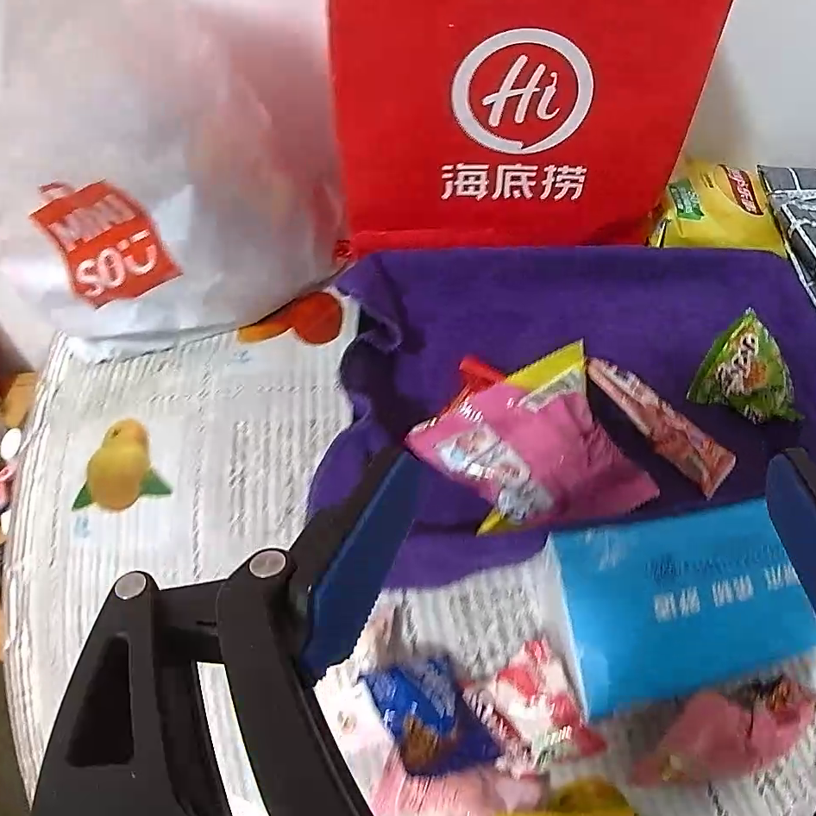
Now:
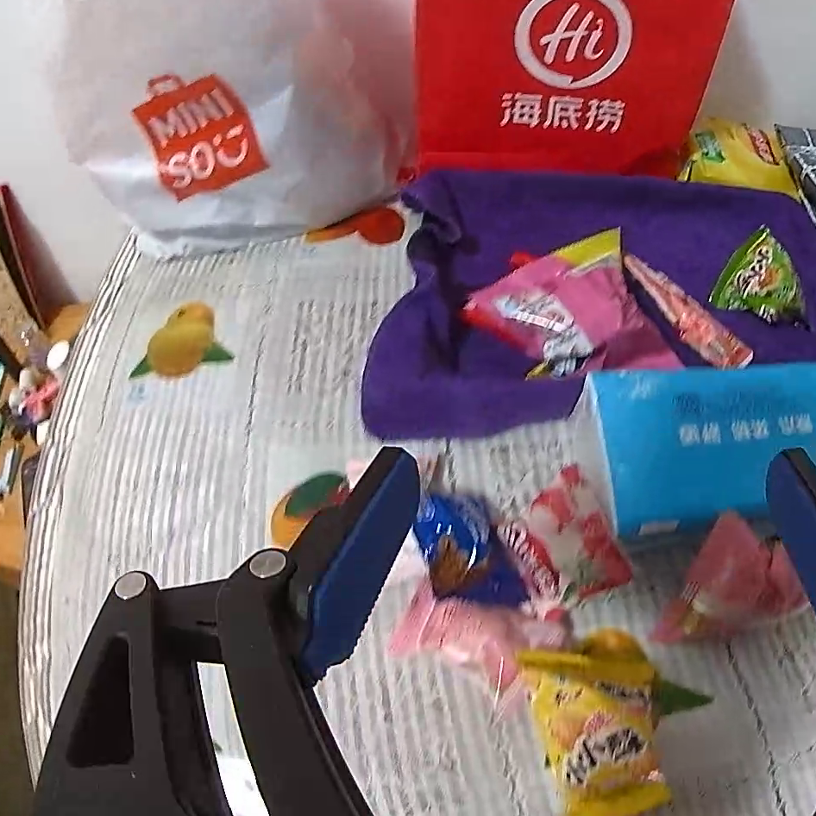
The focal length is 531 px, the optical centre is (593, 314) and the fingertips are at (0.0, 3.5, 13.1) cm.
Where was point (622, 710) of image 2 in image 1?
out of view
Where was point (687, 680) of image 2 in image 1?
out of view
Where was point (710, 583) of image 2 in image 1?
[688, 747]
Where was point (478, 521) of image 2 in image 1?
[442, 692]
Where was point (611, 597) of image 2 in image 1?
[586, 757]
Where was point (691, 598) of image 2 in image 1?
[669, 754]
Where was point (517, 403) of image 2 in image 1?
[474, 559]
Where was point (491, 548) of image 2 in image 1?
[458, 717]
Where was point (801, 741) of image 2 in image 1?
out of view
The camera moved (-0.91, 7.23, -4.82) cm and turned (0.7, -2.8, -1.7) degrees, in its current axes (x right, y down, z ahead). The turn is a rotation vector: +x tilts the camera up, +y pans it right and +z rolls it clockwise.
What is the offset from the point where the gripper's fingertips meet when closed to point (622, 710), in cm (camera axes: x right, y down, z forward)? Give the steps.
Same point in image 1: out of view, so can't triangulate
Estimated depth ≈ 16.8 cm
Right of the camera ≈ 1.2 cm
Down from the camera ≈ 15.8 cm
Offset = (right, down, depth) - fingertips = (1.2, 15.8, 16.8) - (0.0, 3.5, 13.1) = (1.2, 12.3, 3.7) cm
Between the fingers? no
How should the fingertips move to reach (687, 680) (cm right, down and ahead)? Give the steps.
Same point in image 1: out of view, so can't triangulate
Estimated depth ≈ 21.7 cm
Right of the camera ≈ 4.7 cm
Down from the camera ≈ 18.3 cm
Offset = (right, down, depth) - fingertips = (4.7, 18.3, 21.7) - (0.0, 3.5, 13.1) = (4.7, 14.8, 8.6) cm
Between the fingers? no
